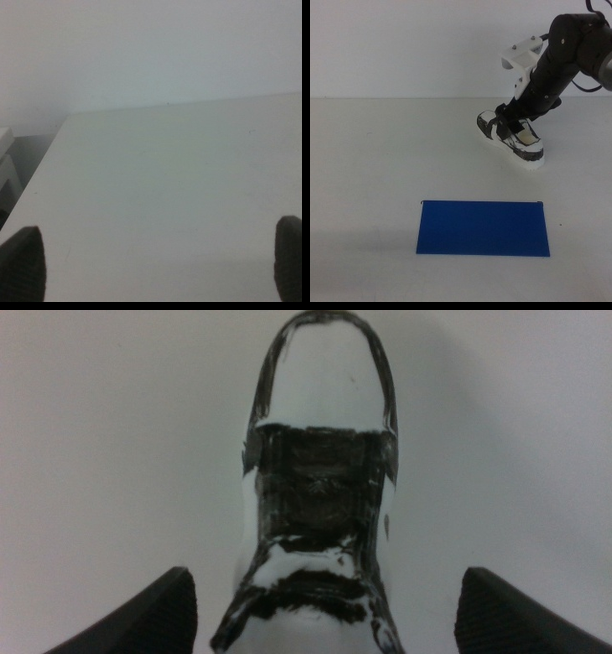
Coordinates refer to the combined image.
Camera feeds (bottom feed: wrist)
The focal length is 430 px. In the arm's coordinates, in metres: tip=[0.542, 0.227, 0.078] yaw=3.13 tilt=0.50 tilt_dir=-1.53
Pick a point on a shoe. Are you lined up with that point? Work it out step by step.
Shoe: pixel (321, 491)
Where the gripper would land: (330, 596)
Offset right in the image ≈ -0.002 m
Offset up in the image ≈ 0.028 m
Image right, in the arm's axes = (cos(yaw), sin(yaw)) = (cos(3.13), sin(3.13)) = (-1.000, 0.012)
Image up, in the arm's axes = (-sin(yaw), cos(yaw)) = (-0.012, -1.000)
Move = offset right × image right + offset up × image up = -0.002 × (-1.000, 0.012) + 0.028 × (-0.012, -1.000) = (0.002, -0.028) m
New position = tip + move = (0.542, 0.227) + (0.002, -0.028) = (0.544, 0.199) m
Length of the move = √(0.002² + (-0.028)²) = 0.028 m
Lined up (within 0.02 m)? 0.028 ≥ 0.02, so no
